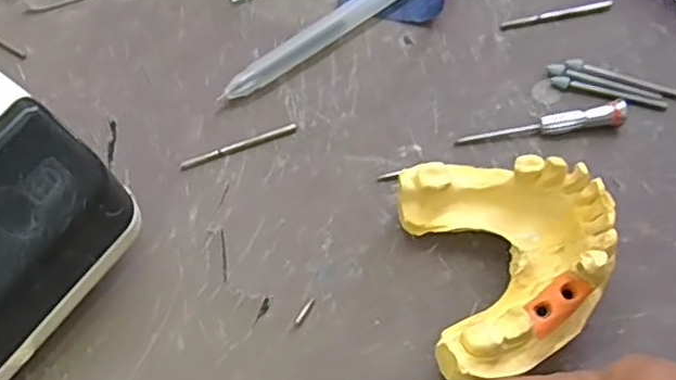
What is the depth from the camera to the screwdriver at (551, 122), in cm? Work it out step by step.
Edge pixels: (456, 146), (627, 112)
Physical size across the line of sight ≈ 6.2 cm
Size in pixels = √((627 - 456)² + (146 - 112)²) = 174 px
Focal length ≈ 660 px
Distance = focal length × physical size / size in pixels = 660 × 6.2 / 174 = 23.5 cm
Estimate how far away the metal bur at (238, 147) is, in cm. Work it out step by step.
Edge pixels: (180, 167), (297, 127)
Physical size across the line of sight ≈ 4.5 cm
Size in pixels = √((297 - 180)² + (167 - 127)²) = 124 px
Distance = focal length × physical size / size in pixels = 660 × 4.5 / 124 = 24.0 cm
